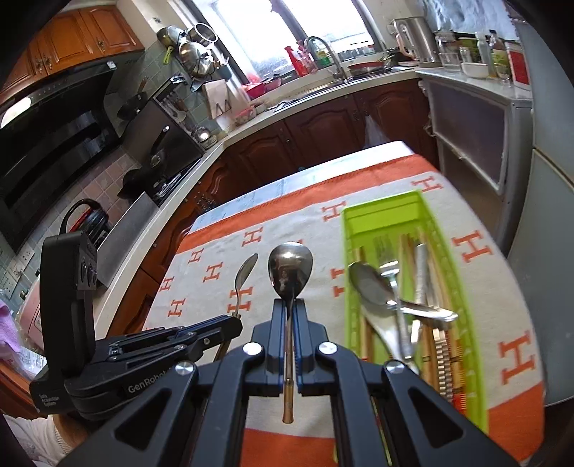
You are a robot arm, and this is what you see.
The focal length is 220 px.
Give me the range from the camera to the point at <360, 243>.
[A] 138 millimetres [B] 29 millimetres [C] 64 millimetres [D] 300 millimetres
D

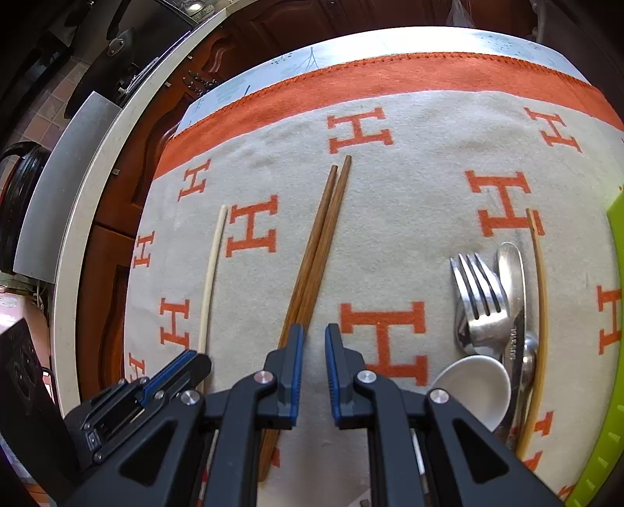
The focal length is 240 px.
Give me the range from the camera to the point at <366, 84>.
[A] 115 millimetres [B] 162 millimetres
B

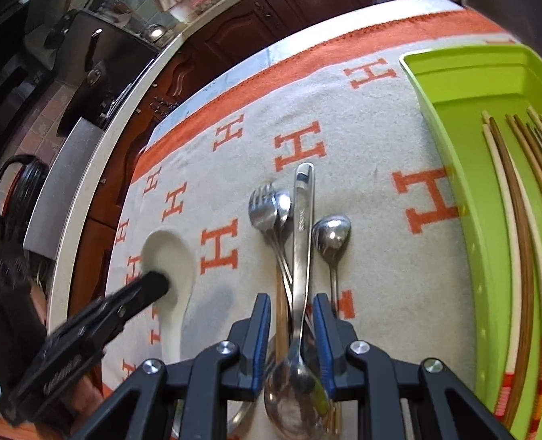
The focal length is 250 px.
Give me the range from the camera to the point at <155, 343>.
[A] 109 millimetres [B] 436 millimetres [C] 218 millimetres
C

